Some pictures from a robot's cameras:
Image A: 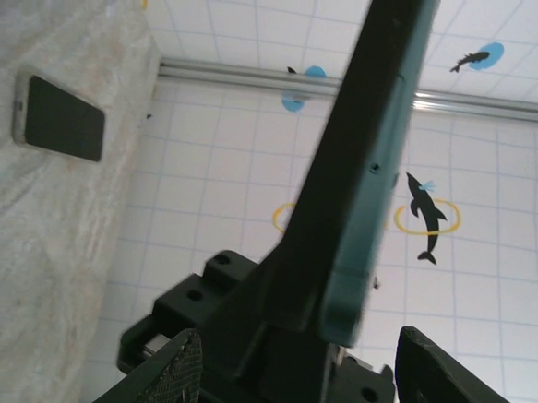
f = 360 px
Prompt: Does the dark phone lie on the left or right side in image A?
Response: left

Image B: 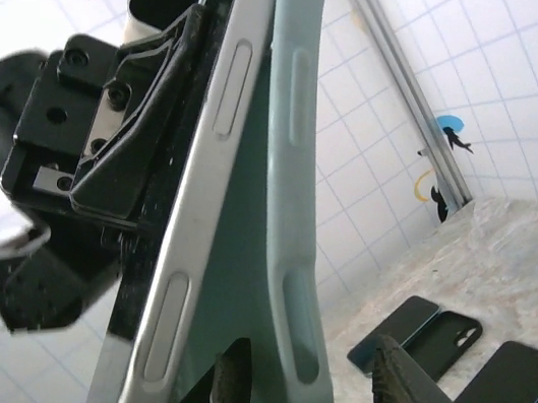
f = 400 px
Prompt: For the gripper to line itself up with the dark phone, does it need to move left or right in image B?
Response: right

